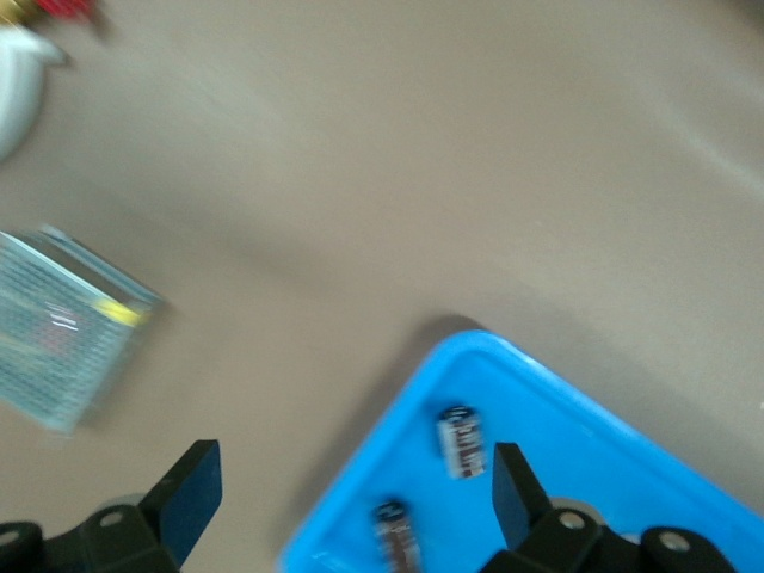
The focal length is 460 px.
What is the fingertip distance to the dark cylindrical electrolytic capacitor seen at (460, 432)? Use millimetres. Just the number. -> 192
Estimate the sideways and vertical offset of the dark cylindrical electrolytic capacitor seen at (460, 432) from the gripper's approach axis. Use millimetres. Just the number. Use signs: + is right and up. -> (65, -57)
